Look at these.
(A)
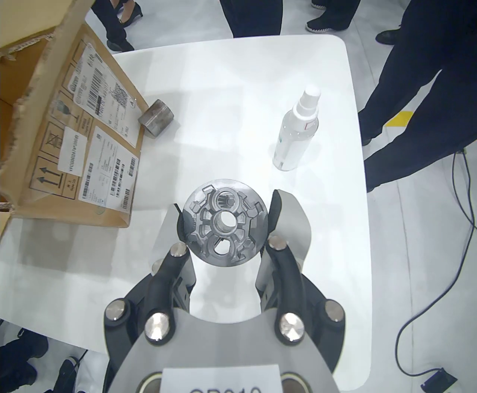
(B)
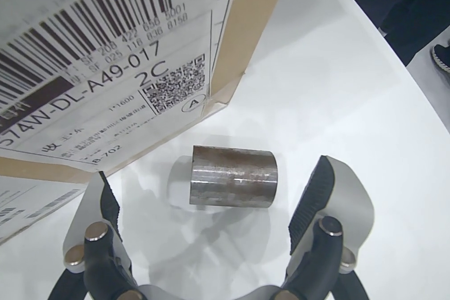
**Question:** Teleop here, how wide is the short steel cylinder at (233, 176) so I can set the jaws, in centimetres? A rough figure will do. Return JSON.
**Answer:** {"value_cm": 4}

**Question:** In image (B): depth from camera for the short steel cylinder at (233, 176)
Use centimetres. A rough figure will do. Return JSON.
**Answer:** {"value_cm": 13}

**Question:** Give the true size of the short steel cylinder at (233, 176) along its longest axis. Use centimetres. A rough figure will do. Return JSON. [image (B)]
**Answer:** {"value_cm": 5}

